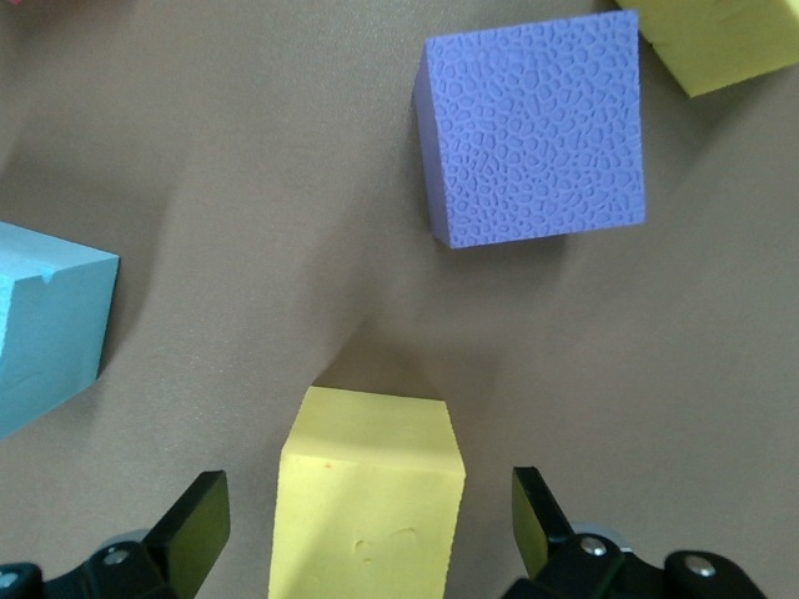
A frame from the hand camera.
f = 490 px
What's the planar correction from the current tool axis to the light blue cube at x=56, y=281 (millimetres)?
107 mm left / 66 mm up
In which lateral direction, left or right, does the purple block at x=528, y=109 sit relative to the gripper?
right
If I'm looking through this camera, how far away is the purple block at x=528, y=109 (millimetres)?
approximately 137 mm
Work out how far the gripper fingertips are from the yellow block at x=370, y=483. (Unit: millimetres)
approximately 9 mm
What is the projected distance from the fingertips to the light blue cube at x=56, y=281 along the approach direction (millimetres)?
approximately 8 mm
